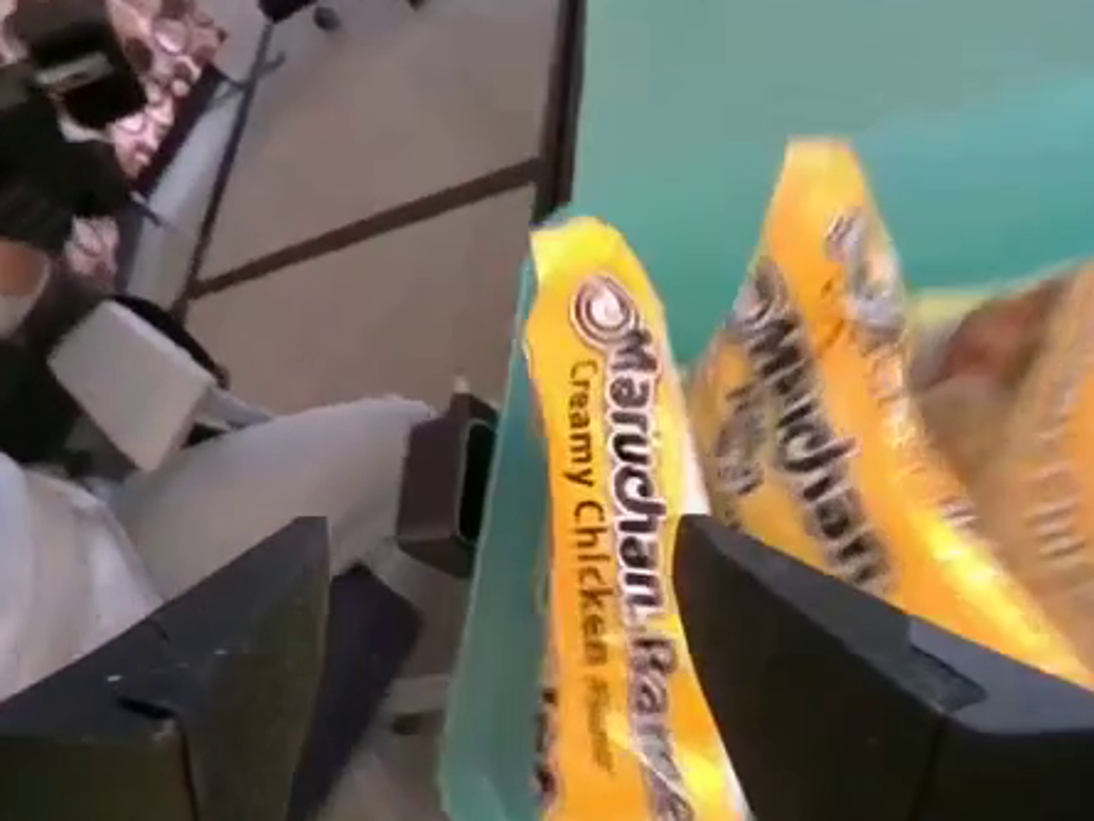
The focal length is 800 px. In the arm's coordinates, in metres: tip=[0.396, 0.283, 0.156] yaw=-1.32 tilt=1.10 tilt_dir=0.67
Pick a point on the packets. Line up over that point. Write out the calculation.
Packets: pixel (620, 576)
Going straight down, the gripper lands at: (638, 628)
Error right in the picture ~ -0.001 m
Error up in the picture ~ 0.008 m
Picture right, in the arm's axes = (cos(yaw), sin(yaw)) = (cos(-1.32), sin(-1.32)) = (0.248, -0.969)
Picture up, in the arm's axes = (-sin(yaw), cos(yaw)) = (0.969, 0.248)
Move = error right * picture right + error up * picture up = -0.001 * (0.248, -0.969) + 0.008 * (0.969, 0.248) = (0.008, 0.003) m
Goal = tip + move = (0.396, 0.283) + (0.008, 0.003) = (0.404, 0.286) m
Distance to move = sqrt(0.008**2 + 0.003**2) = 0.009 m
Lined up already (within 0.02 m)? 0.009 < 0.02, so yes
